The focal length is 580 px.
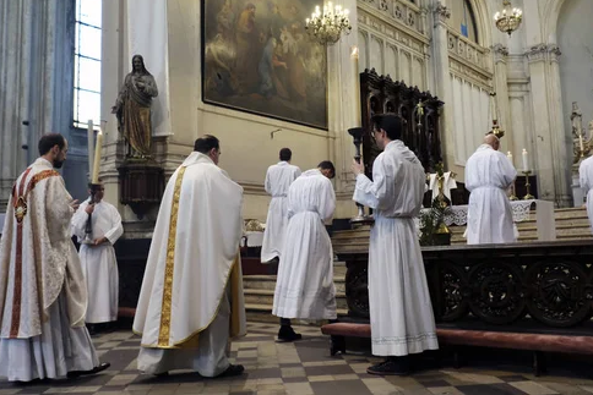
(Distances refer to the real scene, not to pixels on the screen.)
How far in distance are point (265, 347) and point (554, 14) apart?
61.4 ft

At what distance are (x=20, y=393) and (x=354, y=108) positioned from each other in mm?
10019

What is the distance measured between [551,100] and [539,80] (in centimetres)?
84

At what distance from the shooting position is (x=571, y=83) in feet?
65.6

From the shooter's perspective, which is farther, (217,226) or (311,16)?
(311,16)

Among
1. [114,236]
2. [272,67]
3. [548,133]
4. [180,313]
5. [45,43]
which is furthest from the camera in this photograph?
[548,133]

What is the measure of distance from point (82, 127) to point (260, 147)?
6369mm

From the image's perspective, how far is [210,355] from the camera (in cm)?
392

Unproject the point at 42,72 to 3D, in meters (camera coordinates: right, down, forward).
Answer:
(-6.02, -2.96, 13.58)

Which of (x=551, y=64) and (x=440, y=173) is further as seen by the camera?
(x=551, y=64)

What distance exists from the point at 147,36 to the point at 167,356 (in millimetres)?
6584

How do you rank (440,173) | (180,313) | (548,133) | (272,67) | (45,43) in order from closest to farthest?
(180,313) < (440,173) < (272,67) < (45,43) < (548,133)

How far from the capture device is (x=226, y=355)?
400 centimetres

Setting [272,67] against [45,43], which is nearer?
[272,67]

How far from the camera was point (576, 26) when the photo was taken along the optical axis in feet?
65.5

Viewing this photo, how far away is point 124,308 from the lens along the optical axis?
6902 millimetres

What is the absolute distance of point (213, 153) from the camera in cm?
427

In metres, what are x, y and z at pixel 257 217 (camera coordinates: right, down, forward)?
(-0.71, 0.36, 10.57)

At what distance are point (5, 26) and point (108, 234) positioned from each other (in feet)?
28.9

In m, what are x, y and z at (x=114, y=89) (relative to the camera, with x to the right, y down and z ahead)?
(-2.91, -1.73, 9.18)

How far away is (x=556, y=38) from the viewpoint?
19915mm

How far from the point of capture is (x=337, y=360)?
14.7ft

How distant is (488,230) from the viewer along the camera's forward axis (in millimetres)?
6504
